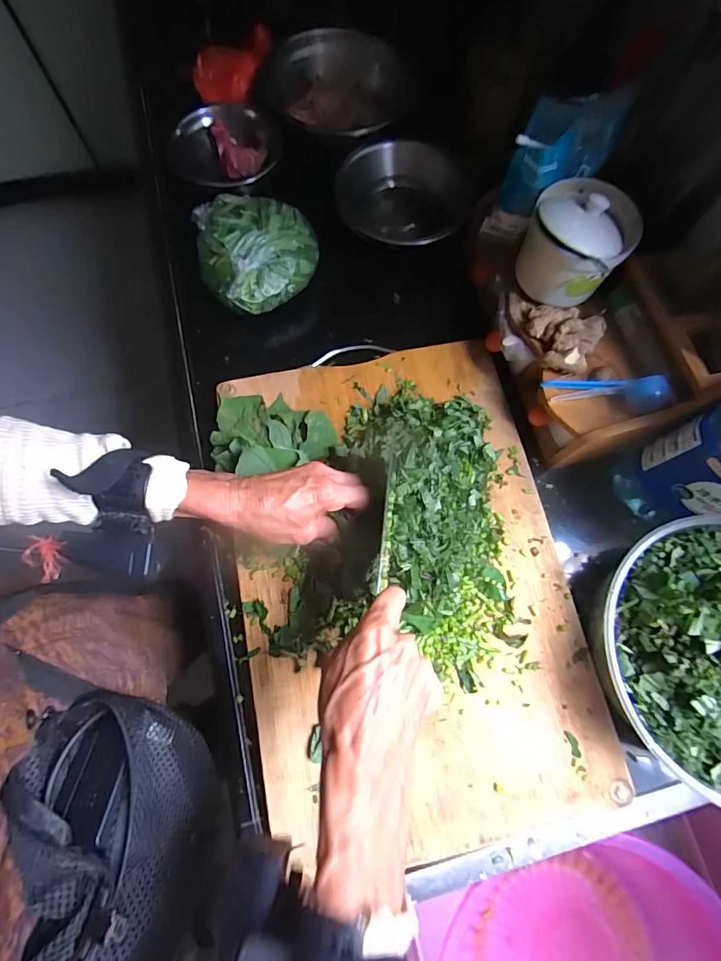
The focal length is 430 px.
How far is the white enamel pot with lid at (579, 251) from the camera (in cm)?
43.5
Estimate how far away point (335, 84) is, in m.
0.587
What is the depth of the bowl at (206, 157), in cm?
59.1
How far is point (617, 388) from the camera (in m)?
0.419
